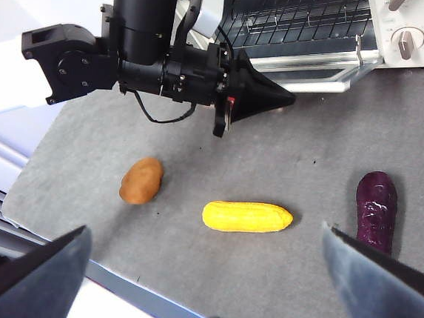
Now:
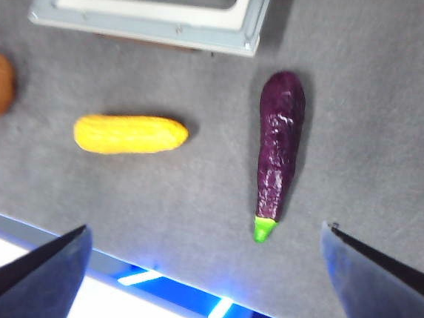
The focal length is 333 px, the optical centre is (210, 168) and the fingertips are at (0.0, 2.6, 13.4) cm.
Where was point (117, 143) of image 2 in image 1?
[235, 221]
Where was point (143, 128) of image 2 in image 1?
[257, 210]
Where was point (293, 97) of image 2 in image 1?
[385, 189]
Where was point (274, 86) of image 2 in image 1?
[369, 180]
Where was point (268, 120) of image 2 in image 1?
[364, 206]
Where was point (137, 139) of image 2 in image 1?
[251, 219]
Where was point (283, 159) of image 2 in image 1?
[380, 239]
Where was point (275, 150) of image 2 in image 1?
[372, 231]
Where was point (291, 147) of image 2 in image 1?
[386, 230]
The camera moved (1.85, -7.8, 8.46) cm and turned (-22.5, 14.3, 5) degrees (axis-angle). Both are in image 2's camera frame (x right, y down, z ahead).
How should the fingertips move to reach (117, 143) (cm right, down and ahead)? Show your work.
In image 1: (235, 221)
Lens distortion: small
With the camera's turn undone = (235, 221) rotated by (22.5, -14.3, -5) degrees = (149, 89)
Disparity in y = 89 - 143 = -54 px
Pixels from centre = 89 - 168 = -79 px
Depth = (focal length × move down - pixels from centre × move ahead) / disparity = (333 × (-7.8) - (-79) × 8.46) / (-54) = (-2597.4 - (-668.34)) / (-54) = -1929.06 / (-54) = 35.7 cm
Right of the camera = (x - centre x) × depth / focal length = (117 - 210) × 35.7 / 333 = -10.0 cm
Down from the camera = (y - centre y) × depth / focal length = (143 - 168) × 35.7 / 333 = -2.7 cm
From the fingertips = (right, down, depth) - fingertips = (-10.0, -2.7, 35.7) - (0.0, 2.6, 13.4) = (-10.0, -5.3, 22.3) cm
Between the fingers? no
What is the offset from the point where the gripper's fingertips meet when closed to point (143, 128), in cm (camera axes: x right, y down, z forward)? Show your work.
In image 1: (257, 210)
Lens distortion: small
With the camera's turn undone = (257, 210) rotated by (22.5, -14.3, -5) degrees = (170, 76)
Disparity in y = 76 - 128 = -52 px
Pixels from centre = 76 - 168 = -92 px
Depth = (focal length × move down - pixels from centre × move ahead) / disparity = (333 × (-7.8) - (-92) × 8.46) / (-52) = (-2597.4 - (-778.32)) / (-52) = -1819.08 / (-52) = 35.0 cm
Right of the camera = (x - centre x) × depth / focal length = (143 - 210) × 35.0 / 333 = -7.0 cm
Down from the camera = (y - centre y) × depth / focal length = (128 - 168) × 35.0 / 333 = -4.2 cm
From the fingertips = (right, down, depth) - fingertips = (-7.0, -4.2, 35.0) - (0.0, 2.6, 13.4) = (-7.0, -6.8, 21.6) cm
Between the fingers? no
